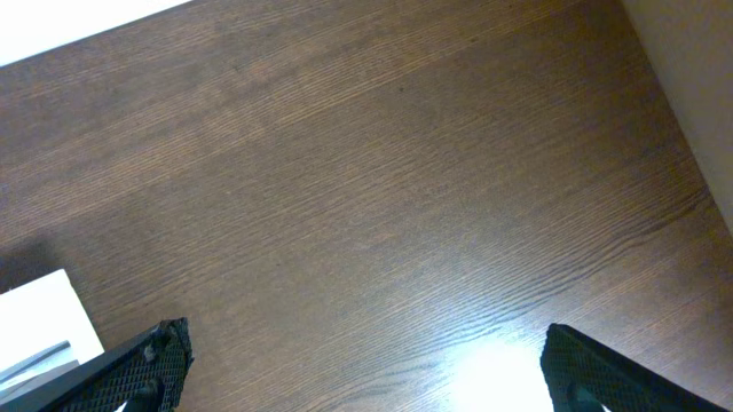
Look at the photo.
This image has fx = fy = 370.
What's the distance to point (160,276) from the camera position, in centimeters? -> I'd estimate 33.9 cm.
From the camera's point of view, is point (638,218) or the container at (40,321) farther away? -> That's point (638,218).
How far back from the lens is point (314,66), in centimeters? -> Estimated at 37.2 cm.
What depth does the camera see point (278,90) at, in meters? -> About 0.366 m from the camera.
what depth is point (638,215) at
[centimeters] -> Somewhere near 39.7 cm.
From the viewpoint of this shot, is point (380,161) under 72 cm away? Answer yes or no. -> yes
